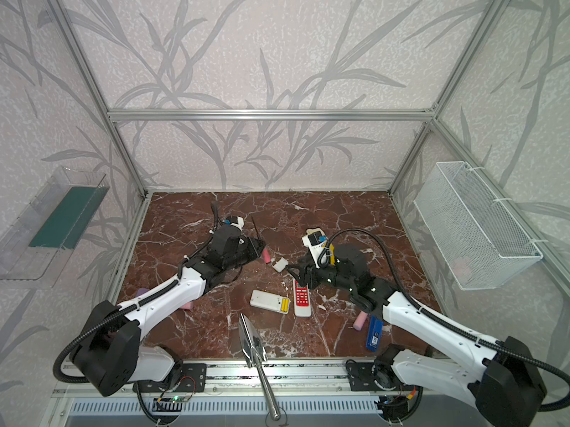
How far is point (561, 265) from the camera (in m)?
0.58
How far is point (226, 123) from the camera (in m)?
1.03
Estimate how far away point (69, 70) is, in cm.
80.6
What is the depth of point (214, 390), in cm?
74.0
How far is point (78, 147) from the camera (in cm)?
85.1
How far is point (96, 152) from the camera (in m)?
0.94
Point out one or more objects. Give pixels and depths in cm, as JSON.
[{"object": "white wire basket", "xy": [481, 242], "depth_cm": 64.8}]
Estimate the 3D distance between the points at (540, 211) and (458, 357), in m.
0.47
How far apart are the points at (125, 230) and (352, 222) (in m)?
1.00
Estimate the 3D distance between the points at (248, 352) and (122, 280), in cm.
53.9
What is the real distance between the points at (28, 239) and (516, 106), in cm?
131.0
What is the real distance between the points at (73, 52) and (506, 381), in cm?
124.8
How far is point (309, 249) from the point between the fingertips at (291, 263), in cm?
10.7
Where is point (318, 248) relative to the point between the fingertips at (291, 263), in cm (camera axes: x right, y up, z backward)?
6.0, 5.9, 8.7
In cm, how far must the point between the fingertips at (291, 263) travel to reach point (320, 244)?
13.3
